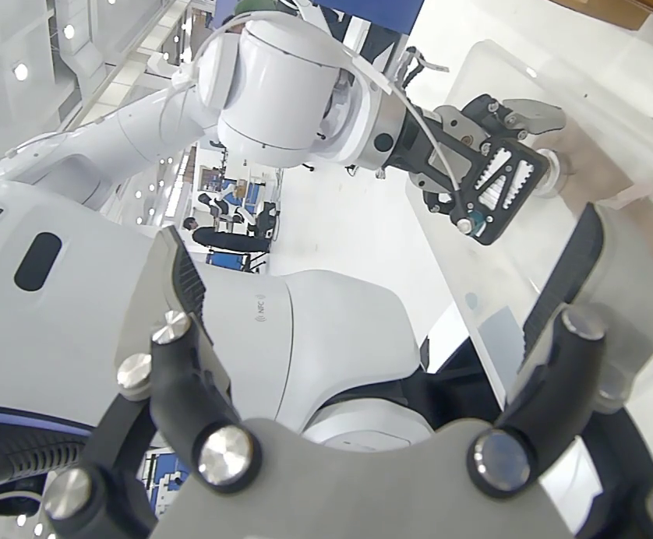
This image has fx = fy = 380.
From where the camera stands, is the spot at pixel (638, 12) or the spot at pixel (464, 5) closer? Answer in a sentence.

That would be the spot at pixel (638, 12).

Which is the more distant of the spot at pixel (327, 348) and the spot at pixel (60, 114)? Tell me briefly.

The spot at pixel (60, 114), by depth.

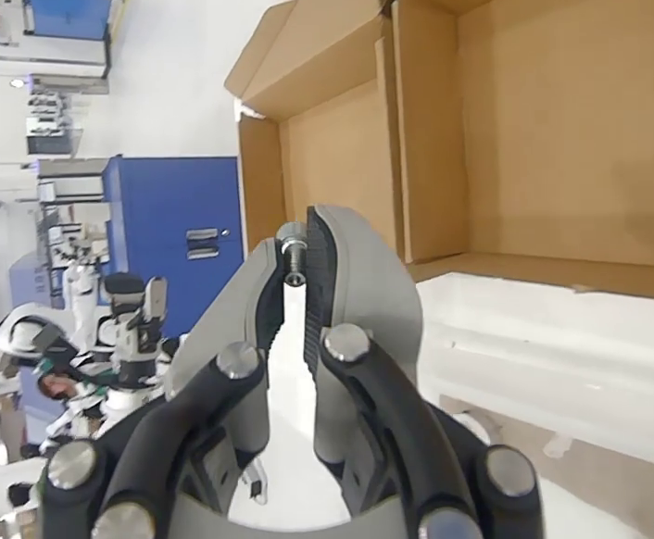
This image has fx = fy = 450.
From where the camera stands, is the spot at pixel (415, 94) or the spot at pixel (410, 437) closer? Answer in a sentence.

That would be the spot at pixel (410, 437).

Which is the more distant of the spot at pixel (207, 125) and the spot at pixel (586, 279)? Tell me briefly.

The spot at pixel (207, 125), by depth.

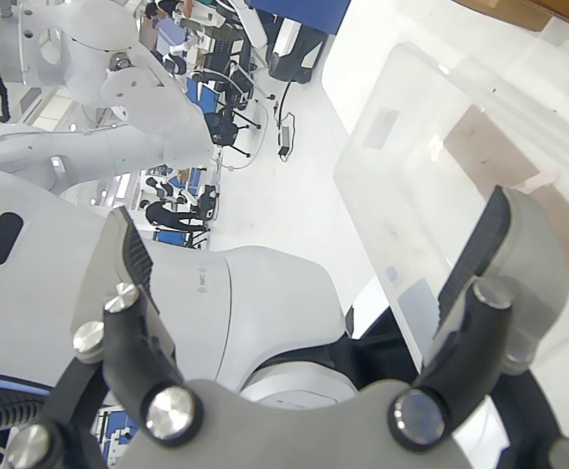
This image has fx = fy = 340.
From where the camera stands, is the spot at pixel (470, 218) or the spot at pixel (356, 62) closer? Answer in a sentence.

That would be the spot at pixel (470, 218).

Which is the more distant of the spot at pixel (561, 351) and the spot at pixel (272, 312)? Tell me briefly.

The spot at pixel (272, 312), by depth.

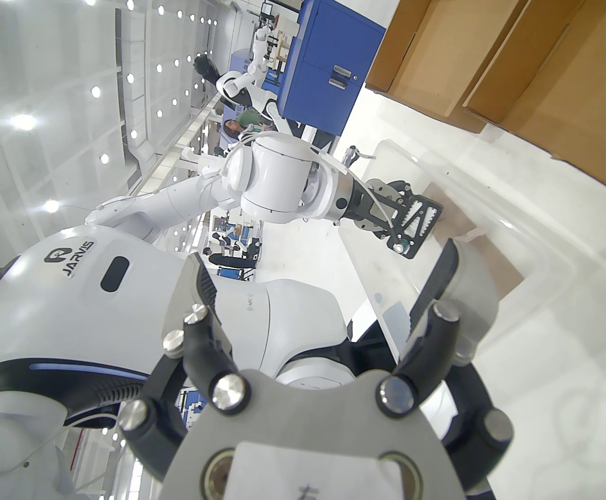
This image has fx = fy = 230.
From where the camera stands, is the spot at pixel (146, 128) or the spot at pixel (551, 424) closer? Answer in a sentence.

That would be the spot at pixel (551, 424).

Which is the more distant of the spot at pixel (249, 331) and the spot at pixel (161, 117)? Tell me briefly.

The spot at pixel (161, 117), by depth.

